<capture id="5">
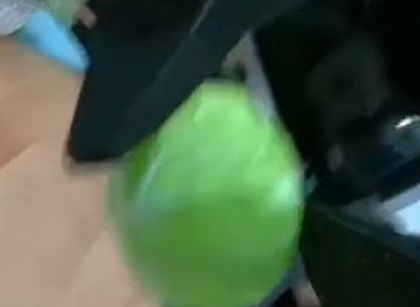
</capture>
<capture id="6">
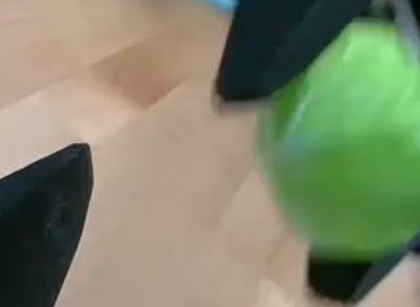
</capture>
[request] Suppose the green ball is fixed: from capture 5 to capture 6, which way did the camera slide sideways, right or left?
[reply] Left.
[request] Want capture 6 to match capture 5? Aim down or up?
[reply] Up.
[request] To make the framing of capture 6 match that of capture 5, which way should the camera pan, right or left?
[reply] Right.
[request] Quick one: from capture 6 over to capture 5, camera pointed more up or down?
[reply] Up.
